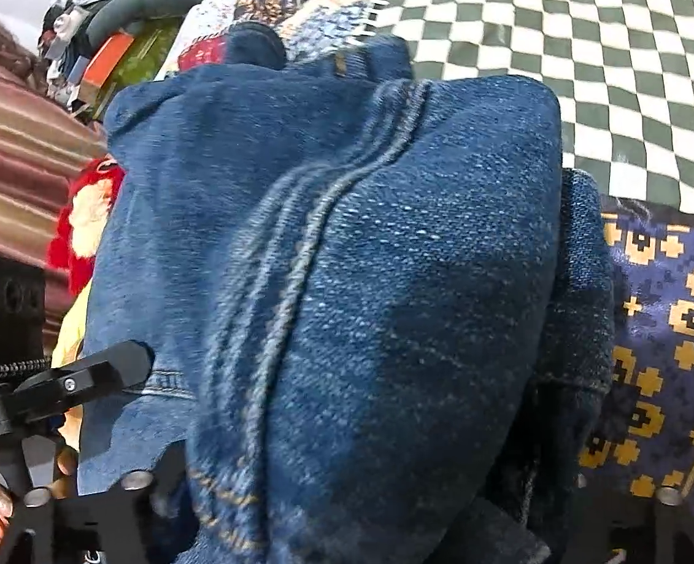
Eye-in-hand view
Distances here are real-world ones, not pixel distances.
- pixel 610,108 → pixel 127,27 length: 166.2 cm
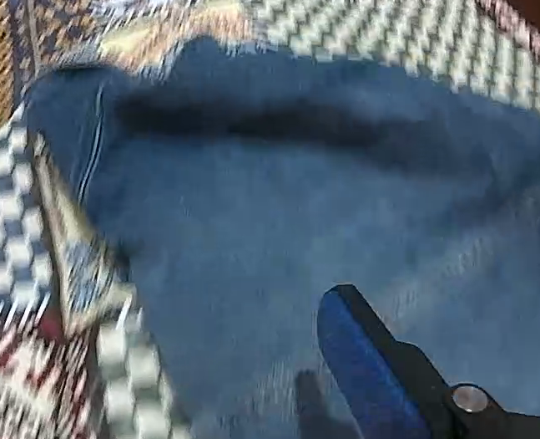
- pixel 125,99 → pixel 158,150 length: 2.7 cm
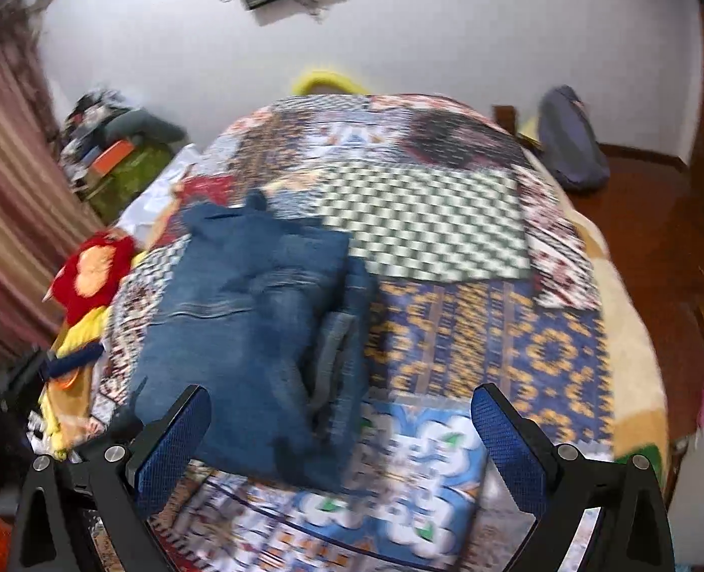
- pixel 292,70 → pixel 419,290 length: 137.3 cm
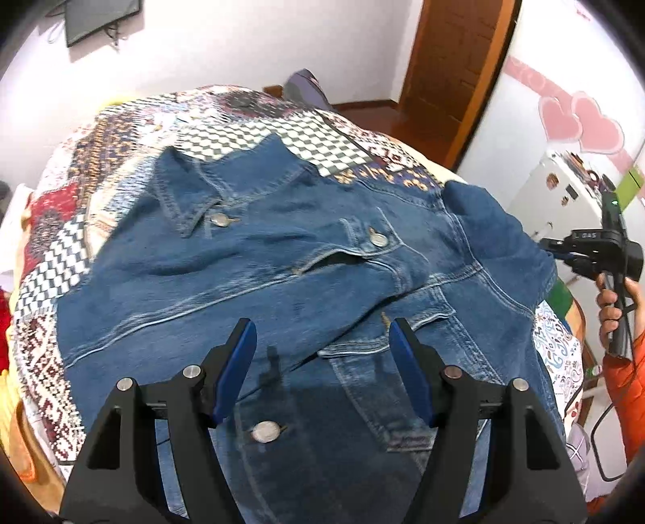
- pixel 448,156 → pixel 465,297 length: 117.0 cm
